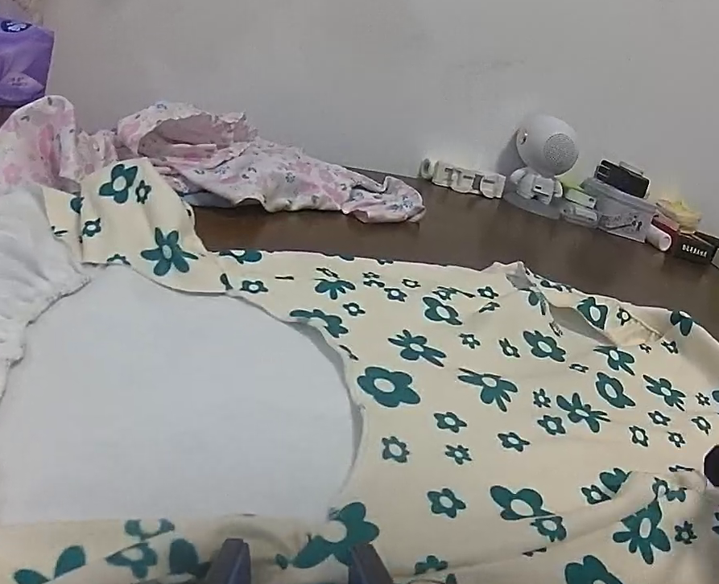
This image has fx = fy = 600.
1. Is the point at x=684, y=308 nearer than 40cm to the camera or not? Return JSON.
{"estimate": false}
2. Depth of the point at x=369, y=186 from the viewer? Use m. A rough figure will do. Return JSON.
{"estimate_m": 0.58}
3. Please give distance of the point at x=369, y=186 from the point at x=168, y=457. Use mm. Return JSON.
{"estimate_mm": 421}
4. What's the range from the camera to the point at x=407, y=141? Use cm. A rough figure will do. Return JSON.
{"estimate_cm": 77}
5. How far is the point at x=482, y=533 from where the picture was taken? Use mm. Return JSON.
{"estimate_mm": 193}
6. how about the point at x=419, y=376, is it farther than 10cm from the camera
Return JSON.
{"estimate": true}
